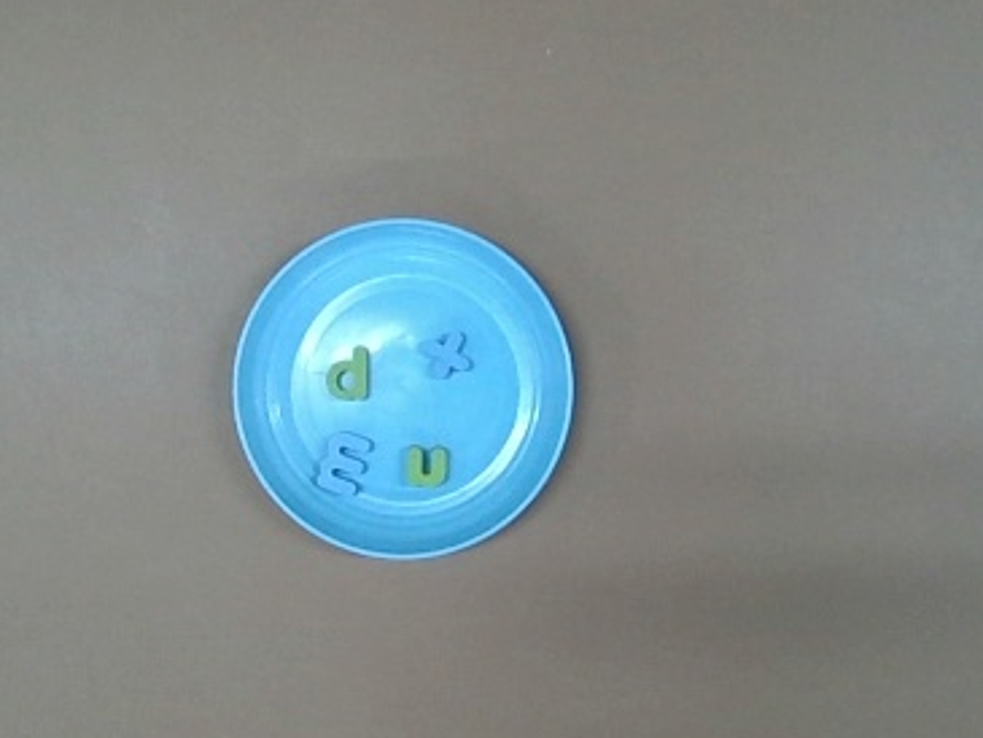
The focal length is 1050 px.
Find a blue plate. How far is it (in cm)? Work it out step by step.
Pixel: (399, 284)
Opposite edges: (232, 389), (574, 389)
Apparent size = 574 - 232 = 342 px
Physical size ≈ 20.2 cm
Depth = focal length · physical size / apparent size = 1050 · 20.2 / 342 = 62.0 cm
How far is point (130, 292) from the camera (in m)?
0.637
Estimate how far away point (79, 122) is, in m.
0.632
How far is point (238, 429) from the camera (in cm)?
64.1
